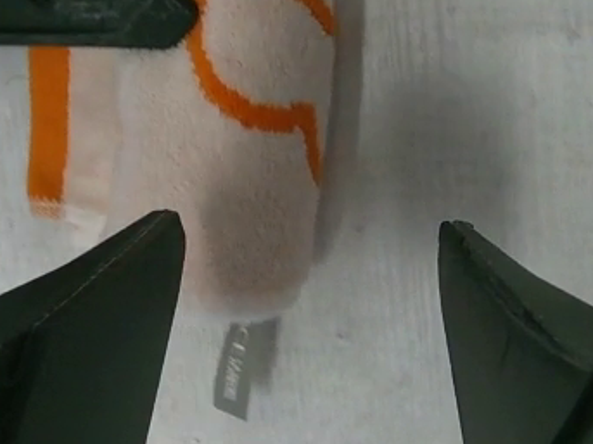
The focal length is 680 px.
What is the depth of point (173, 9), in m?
0.169
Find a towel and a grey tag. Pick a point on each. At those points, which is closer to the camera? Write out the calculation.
Towel: at (204, 130), depth ≈ 17.8 cm
Grey tag: at (248, 355), depth ≈ 22.9 cm
Depths: 17.8 < 22.9
Answer: towel
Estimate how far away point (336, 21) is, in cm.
20.3
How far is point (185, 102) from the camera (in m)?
0.178
